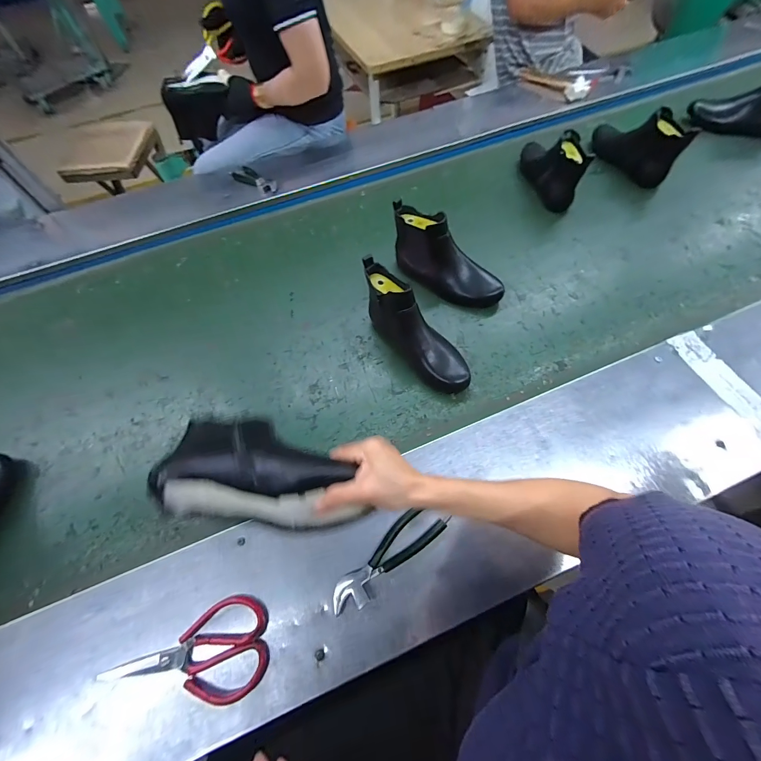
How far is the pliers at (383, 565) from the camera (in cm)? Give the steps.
Edges: (336, 616), (440, 518)
Real size parallel to the image plane ≈ 19.7 cm
Apparent size = √((440 − 336)² + (616 − 518)²) = 143 px
Focal length ≈ 330 px
Distance from the camera = focal length × real size / apparent size = 330 × 19.7 / 143 = 45.5 cm
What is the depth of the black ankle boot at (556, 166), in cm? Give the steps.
Edges: (525, 144), (570, 206)
Real size parallel to the image plane ≈ 19.0 cm
Apparent size = √((570 − 525)² + (206 − 144)²) = 77 px
Distance from the camera = focal length × real size / apparent size = 330 × 19.0 / 77 = 81.4 cm
